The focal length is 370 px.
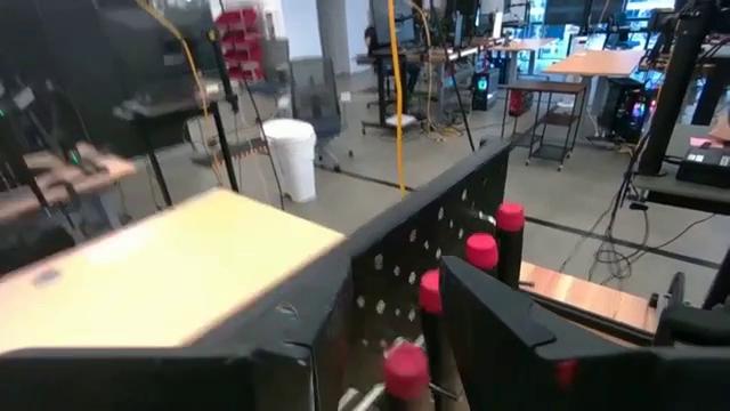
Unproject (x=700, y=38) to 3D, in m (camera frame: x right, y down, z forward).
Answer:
(0.738, -0.379, 0.812)

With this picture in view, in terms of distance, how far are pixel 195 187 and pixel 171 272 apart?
8.134 feet

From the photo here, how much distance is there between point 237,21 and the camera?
412.5 centimetres

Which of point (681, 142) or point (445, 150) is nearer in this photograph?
point (681, 142)

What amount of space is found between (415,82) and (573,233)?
323.6 centimetres

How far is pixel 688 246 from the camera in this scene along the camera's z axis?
2.39 metres

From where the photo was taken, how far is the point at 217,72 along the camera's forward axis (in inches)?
96.23

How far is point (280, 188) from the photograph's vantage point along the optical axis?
3.12 meters

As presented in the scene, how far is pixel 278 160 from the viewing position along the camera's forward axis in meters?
3.03

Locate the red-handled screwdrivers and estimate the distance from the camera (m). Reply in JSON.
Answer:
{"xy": [479, 248], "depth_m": 0.164}

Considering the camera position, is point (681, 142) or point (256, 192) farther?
point (256, 192)

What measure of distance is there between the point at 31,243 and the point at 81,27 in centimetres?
154.4

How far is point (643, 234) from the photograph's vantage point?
2492 mm

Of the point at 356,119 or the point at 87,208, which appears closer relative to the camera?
the point at 87,208

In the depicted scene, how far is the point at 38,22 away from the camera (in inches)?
96.82

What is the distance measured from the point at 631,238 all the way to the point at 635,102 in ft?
6.25

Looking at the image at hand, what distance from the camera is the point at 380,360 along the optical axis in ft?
0.56

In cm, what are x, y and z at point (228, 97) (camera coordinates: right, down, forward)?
(-94.2, -75.5, 248.6)
